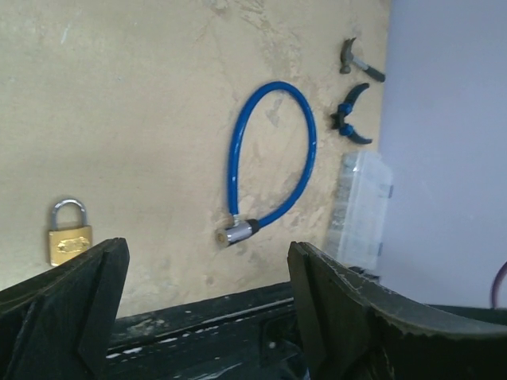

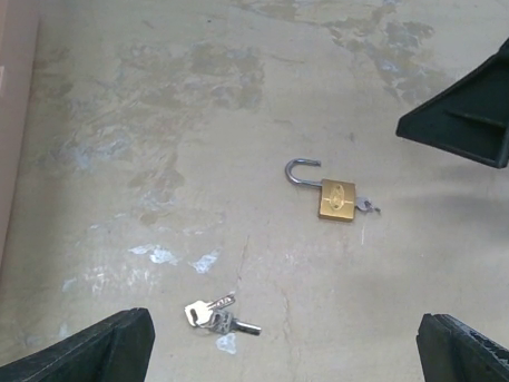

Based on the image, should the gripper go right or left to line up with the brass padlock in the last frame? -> right
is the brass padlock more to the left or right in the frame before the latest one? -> left
